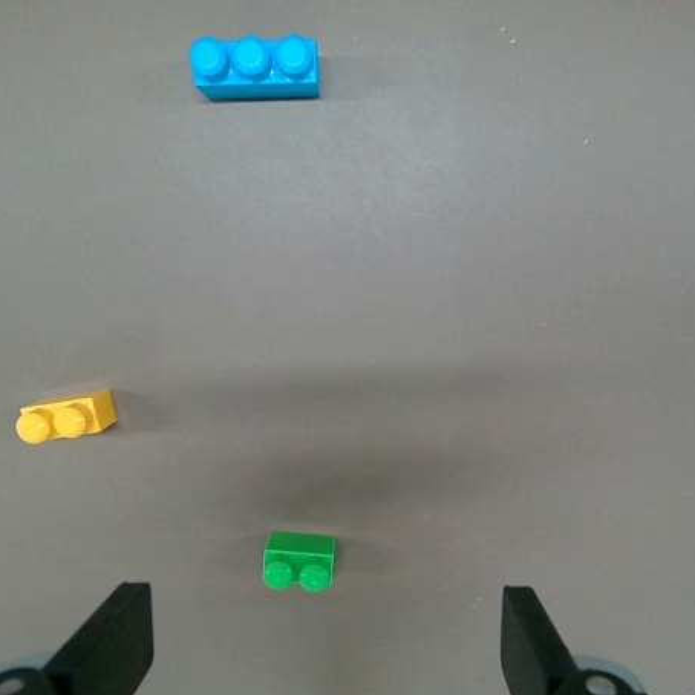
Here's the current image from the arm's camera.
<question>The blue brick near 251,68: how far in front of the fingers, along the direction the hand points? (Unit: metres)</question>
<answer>0.297 m</answer>
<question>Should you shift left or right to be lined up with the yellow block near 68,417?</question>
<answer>left</answer>
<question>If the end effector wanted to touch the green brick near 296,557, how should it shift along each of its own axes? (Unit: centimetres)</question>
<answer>left 5.4 cm, then down 13.3 cm, then forward 35.4 cm</answer>
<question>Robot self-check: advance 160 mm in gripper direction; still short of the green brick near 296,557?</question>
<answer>yes</answer>
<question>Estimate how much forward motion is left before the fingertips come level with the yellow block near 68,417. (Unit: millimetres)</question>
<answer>322 mm</answer>
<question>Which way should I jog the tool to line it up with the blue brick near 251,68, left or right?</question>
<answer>left</answer>
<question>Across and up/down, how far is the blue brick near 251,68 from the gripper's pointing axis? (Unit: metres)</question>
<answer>left 0.076 m, then up 0.264 m</answer>
